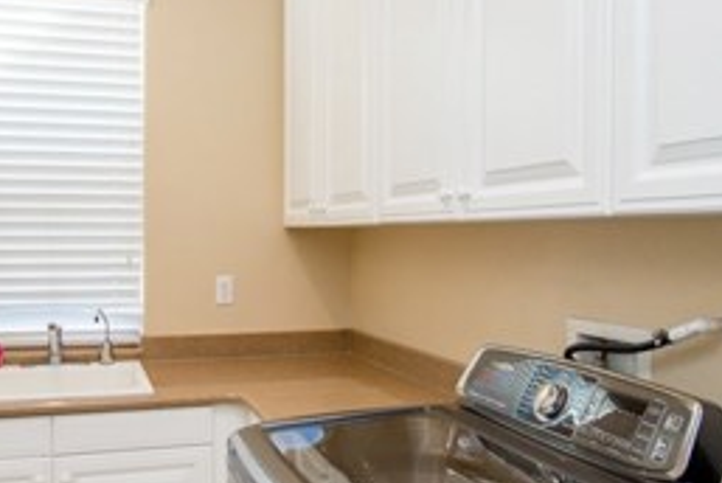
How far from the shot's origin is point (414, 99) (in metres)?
1.66

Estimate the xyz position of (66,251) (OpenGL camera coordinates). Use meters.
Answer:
(-1.12, -0.04, -2.31)

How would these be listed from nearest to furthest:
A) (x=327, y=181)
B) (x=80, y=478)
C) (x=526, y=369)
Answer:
(x=526, y=369), (x=80, y=478), (x=327, y=181)

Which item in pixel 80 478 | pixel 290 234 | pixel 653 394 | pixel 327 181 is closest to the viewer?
pixel 653 394

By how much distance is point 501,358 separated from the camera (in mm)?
1481

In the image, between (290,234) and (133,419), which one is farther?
(290,234)

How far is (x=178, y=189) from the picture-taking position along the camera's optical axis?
96.7 inches

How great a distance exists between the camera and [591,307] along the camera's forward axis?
5.23ft

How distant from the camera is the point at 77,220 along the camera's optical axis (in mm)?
2325

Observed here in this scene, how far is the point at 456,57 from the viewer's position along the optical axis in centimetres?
149

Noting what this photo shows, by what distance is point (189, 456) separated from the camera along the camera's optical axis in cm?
192

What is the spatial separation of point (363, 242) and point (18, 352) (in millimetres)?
1366

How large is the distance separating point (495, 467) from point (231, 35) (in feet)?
6.31

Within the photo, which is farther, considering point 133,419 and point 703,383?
point 133,419

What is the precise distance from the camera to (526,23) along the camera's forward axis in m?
1.28

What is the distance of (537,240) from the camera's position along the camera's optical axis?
1752 mm

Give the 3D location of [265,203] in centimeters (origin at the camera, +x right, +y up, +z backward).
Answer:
(-41, 15, -258)

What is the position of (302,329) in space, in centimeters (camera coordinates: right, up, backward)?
(-26, -36, -263)

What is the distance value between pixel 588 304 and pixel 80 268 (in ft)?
5.67

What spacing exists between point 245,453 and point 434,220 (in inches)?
27.3

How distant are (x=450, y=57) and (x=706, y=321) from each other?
2.37ft

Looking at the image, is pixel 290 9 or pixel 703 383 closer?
pixel 703 383

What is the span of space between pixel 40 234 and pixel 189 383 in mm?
813
